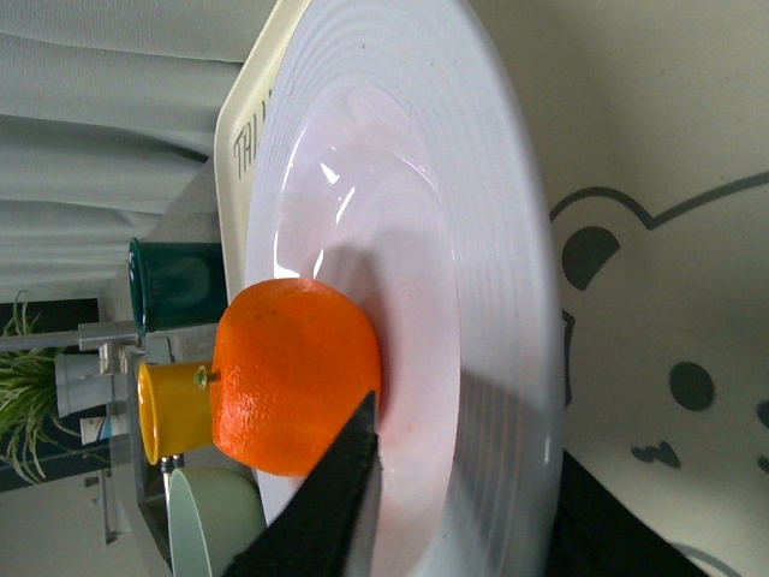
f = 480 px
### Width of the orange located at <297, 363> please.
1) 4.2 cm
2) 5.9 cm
2

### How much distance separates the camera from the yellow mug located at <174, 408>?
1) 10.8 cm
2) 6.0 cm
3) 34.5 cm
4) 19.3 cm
3

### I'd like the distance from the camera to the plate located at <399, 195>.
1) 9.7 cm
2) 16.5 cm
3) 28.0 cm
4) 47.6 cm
2

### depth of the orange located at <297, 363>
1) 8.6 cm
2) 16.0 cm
2

